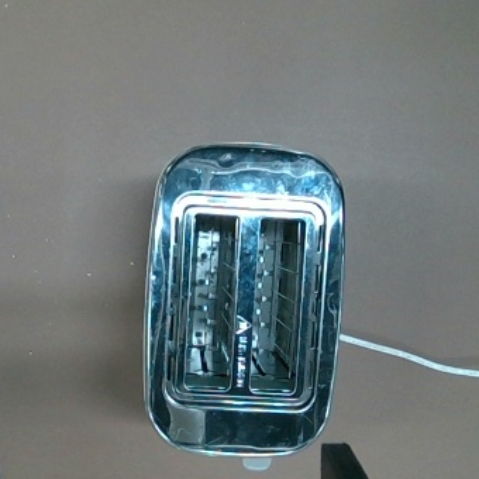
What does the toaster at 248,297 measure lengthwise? 24.8cm
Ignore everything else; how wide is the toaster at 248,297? 15.4cm
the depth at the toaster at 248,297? 43.3cm
